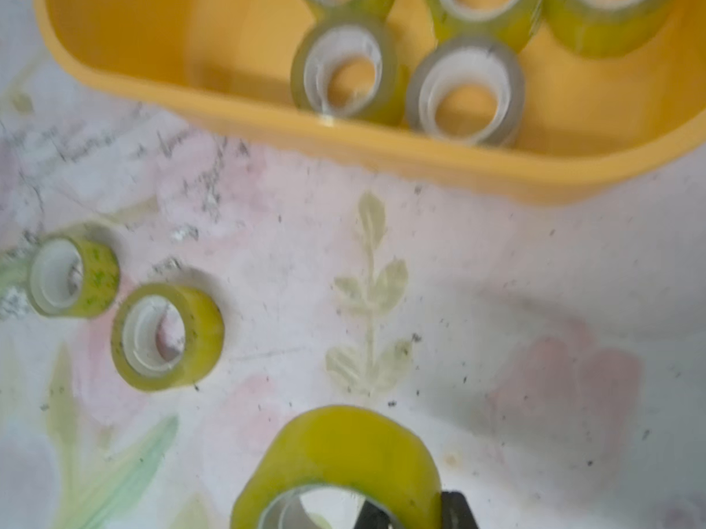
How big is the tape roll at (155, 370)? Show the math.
True size ≈ 5.2 cm
Edge pixels: (111, 332), (221, 344)
Apparent size = √((221 − 111)² + (344 − 332)²) = 111 px
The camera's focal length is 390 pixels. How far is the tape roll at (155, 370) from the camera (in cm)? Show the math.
Distance = focal length × true size / apparent size = 390 × 5.2 / 111 = 18.3 cm
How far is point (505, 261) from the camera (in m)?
0.165
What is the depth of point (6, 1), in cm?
24.8
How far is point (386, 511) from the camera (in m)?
0.078
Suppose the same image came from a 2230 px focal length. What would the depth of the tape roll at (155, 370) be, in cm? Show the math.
Distance = focal length × true size / apparent size = 2230 × 5.2 / 111 = 104.5 cm
